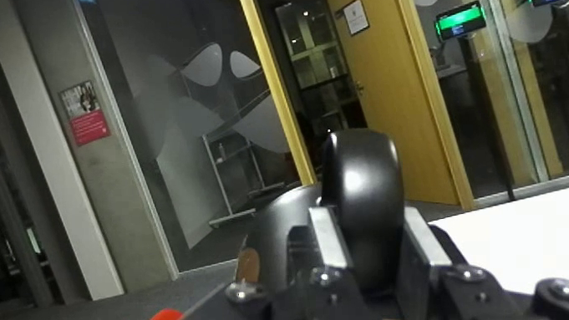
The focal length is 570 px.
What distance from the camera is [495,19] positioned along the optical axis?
3724 mm

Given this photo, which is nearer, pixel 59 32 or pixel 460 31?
pixel 460 31

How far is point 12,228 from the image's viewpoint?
4828mm

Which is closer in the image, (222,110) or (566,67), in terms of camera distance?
(566,67)

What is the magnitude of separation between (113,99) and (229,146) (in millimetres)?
1835

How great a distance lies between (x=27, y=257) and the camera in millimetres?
4837

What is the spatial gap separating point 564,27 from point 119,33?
318.7cm

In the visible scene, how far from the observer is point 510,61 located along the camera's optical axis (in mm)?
3741

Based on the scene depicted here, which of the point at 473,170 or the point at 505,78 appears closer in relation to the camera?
the point at 505,78

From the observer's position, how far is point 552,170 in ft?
12.460

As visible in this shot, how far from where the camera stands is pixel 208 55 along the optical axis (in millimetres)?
4011

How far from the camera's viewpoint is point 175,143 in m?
4.920

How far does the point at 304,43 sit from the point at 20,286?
3534 mm

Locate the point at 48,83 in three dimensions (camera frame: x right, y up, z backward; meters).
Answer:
(-1.799, 0.584, -4.282)

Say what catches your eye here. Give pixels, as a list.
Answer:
- black mug [278,219]

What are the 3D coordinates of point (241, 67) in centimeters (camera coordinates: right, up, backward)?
(-30.2, 64.7, -401.5)

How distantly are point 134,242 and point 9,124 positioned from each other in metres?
1.412

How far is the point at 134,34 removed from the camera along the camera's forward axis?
4.764m
